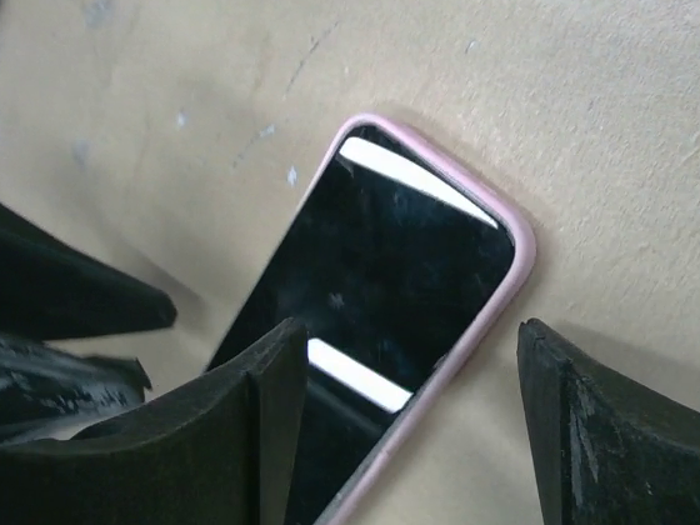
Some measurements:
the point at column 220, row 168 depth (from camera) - 23 centimeters
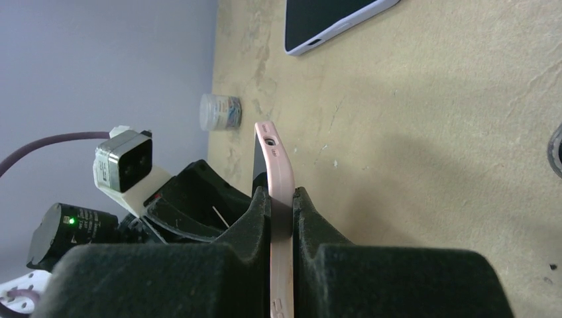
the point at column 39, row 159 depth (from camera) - 57 centimeters
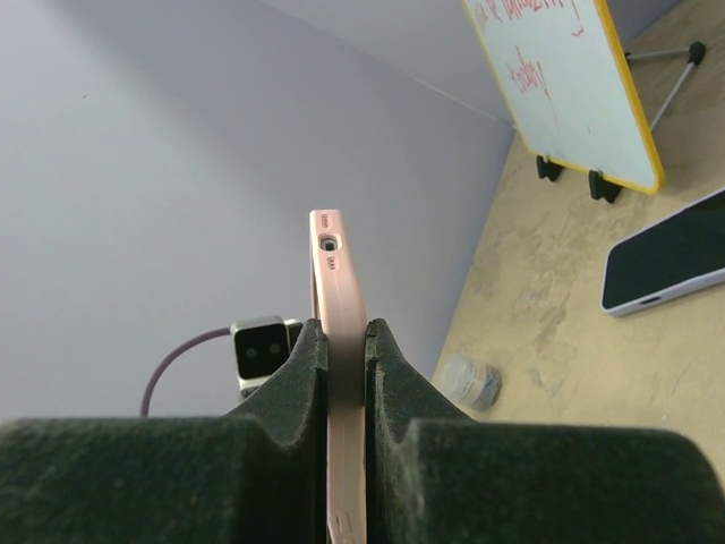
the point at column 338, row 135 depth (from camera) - 85 centimeters
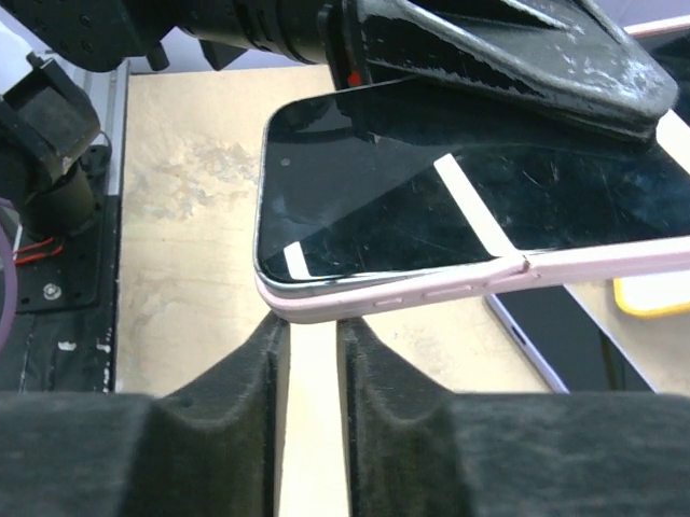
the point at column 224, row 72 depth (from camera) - 60 centimeters
